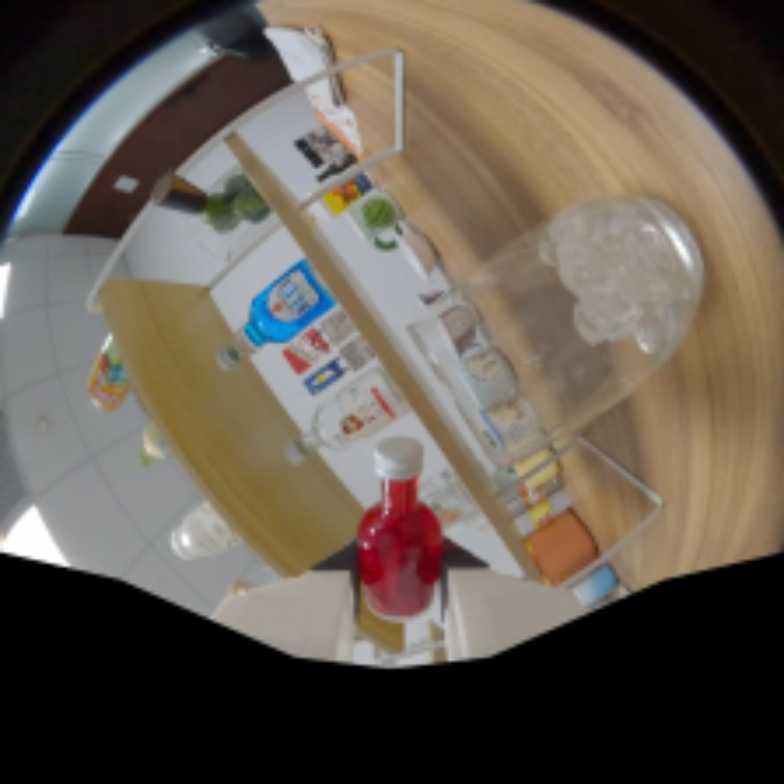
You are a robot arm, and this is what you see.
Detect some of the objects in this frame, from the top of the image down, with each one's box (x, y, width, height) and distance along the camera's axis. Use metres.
clear glass bottle: [410, 196, 294, 270], 0.070 m
clear glass bottle: [217, 259, 119, 112], 0.172 m
clear glass bottle: [287, 368, 123, 98], 0.187 m
clear glass bottle: [172, 500, 70, 60], 0.220 m
brown box: [525, 511, 73, 73], 0.601 m

